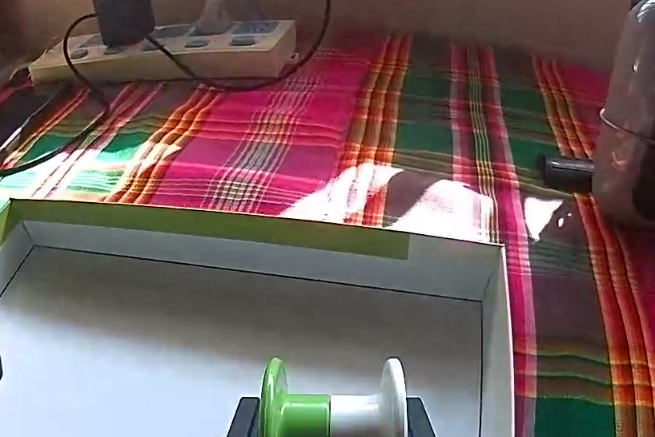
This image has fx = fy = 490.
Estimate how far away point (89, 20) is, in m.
0.459
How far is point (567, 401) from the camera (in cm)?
17.8
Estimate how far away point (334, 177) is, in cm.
27.3
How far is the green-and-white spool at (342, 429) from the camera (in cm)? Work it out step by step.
Physical size ≈ 3.0 cm
Edge pixels: (259, 428), (406, 431)
Apparent size = sqrt((406 - 259)^2 + (431 - 428)^2) = 147 px
Depth = focal length * physical size / apparent size = 490 * 3.0 / 147 = 10.0 cm
